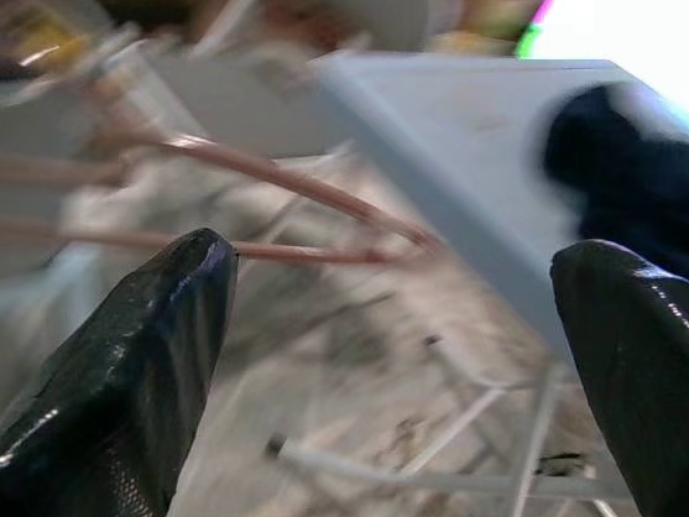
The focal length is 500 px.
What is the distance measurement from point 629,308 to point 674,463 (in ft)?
0.07

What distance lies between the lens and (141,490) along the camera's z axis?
0.07m

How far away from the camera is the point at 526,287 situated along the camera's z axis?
32.7 cm

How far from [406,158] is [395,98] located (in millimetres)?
55

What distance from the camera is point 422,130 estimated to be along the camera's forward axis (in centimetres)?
37.3

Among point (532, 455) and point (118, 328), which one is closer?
point (118, 328)

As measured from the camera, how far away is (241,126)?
88.4 centimetres

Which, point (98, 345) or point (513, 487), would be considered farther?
point (513, 487)

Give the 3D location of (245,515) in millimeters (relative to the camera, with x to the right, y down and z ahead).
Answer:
(-168, 435, 873)

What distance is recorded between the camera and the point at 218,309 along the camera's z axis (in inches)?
3.70

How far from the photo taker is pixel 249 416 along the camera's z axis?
0.99 m

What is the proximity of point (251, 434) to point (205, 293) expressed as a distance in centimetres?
95.6

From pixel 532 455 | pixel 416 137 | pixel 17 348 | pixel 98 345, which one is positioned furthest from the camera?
pixel 17 348

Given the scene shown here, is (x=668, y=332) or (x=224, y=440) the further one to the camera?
(x=224, y=440)

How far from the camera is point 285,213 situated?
0.95m

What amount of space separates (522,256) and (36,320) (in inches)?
37.70

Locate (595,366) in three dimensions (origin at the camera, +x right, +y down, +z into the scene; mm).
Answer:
(43, 19, 87)

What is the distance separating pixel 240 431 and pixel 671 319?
985 millimetres

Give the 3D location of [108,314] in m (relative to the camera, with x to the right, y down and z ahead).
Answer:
(-0.032, 0.008, 0.069)

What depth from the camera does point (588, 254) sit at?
9.2 cm

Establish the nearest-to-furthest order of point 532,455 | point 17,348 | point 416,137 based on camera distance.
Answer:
point 416,137 → point 532,455 → point 17,348

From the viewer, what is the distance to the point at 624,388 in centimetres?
7.8

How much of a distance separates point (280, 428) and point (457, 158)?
78.0 cm
